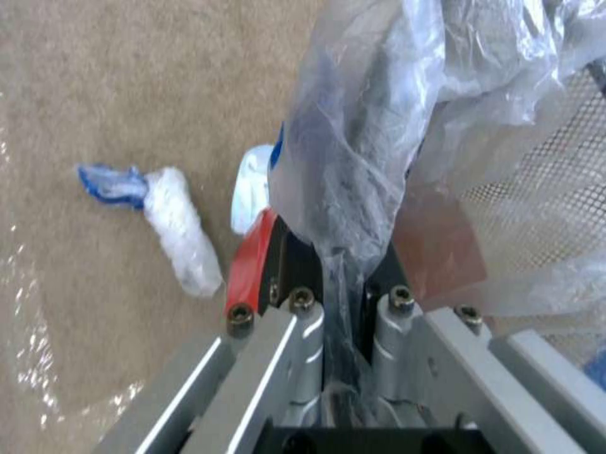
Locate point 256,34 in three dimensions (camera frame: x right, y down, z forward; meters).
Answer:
(-0.072, -0.227, 0.488)

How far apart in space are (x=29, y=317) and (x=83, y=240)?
0.278 ft

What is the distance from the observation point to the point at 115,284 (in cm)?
38.9

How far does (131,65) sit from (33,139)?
139mm

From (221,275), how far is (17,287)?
0.233 meters

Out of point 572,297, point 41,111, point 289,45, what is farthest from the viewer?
point 289,45

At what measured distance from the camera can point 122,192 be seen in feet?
1.230

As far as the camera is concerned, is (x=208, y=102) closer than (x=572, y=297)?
No

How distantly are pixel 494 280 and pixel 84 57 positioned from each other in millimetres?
508

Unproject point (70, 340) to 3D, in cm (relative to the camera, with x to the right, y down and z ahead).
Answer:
(-27.8, 10.4, 36.8)

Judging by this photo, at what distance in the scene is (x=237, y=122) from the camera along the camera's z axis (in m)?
0.461

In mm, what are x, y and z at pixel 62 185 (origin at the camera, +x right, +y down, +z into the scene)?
(-301, -39, 386)

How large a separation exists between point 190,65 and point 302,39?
0.598 feet

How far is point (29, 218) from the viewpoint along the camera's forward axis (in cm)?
37.1

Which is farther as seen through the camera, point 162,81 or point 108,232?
point 162,81

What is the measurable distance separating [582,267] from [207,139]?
16.38 inches

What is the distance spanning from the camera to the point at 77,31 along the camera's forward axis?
0.413m

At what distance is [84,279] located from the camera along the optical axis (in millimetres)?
380

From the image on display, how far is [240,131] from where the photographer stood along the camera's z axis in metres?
0.460

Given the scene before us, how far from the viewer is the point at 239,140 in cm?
45.9

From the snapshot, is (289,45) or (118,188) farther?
(289,45)

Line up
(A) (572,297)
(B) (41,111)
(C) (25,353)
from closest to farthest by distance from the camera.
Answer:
(A) (572,297)
(C) (25,353)
(B) (41,111)

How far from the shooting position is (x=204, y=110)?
44.9cm
